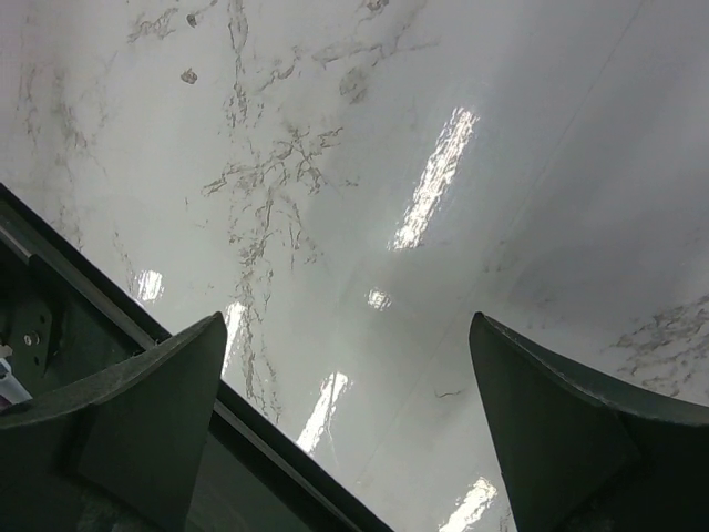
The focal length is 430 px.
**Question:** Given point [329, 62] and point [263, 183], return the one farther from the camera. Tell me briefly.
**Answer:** Point [263, 183], by depth.

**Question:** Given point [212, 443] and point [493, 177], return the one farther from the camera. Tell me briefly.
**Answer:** Point [212, 443], by depth.

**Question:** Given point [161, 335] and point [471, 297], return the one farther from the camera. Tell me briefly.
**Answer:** Point [161, 335], by depth.

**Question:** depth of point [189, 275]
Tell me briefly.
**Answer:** Estimated at 23.7cm.

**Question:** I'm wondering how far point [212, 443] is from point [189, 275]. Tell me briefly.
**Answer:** roughly 10.0cm

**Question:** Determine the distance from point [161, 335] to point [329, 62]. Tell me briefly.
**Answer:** Around 18.6cm, point to point.

